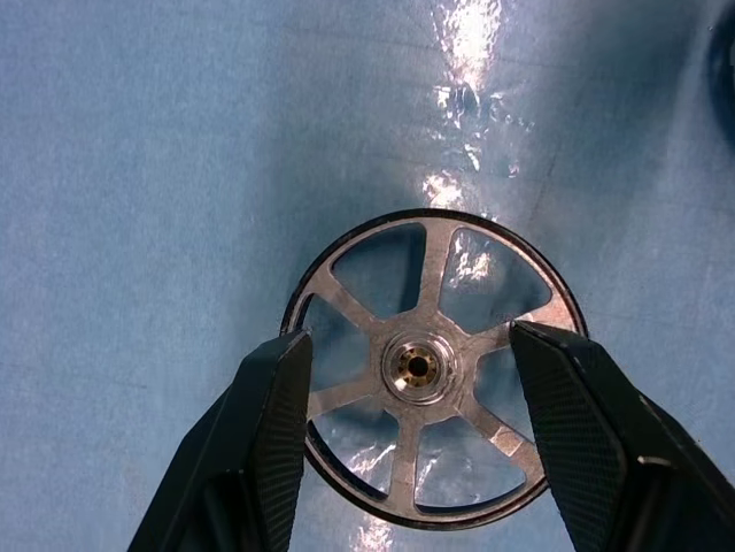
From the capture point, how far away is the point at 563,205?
0.136 meters

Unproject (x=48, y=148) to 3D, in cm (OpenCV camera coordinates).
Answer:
(-10.4, -4.4, 14.6)

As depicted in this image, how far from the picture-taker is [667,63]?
0.128 metres

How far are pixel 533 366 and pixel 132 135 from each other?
137mm

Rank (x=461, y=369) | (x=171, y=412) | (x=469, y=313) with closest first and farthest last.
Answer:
(x=461, y=369), (x=469, y=313), (x=171, y=412)

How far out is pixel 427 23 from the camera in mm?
132

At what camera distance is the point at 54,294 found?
0.151 metres

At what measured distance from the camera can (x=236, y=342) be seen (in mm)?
149

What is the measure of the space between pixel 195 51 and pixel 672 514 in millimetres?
161

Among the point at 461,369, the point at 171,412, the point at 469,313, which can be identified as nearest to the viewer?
the point at 461,369

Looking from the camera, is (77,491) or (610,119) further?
(77,491)

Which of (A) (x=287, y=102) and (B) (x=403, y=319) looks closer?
(B) (x=403, y=319)

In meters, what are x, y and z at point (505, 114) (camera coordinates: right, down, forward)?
(0.042, -0.051, 0.135)

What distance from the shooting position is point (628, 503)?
62 mm

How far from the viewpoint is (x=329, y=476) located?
0.118 metres

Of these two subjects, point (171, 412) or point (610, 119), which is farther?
point (171, 412)

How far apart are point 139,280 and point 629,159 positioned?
0.159 m

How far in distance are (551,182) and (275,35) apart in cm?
9.6

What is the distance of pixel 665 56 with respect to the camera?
0.127 m

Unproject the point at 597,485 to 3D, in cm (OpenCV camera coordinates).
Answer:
(3.5, 3.1, 6.8)

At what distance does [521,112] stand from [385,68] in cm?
4.3

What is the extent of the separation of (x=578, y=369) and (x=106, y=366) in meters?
0.148

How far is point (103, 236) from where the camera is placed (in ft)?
0.486
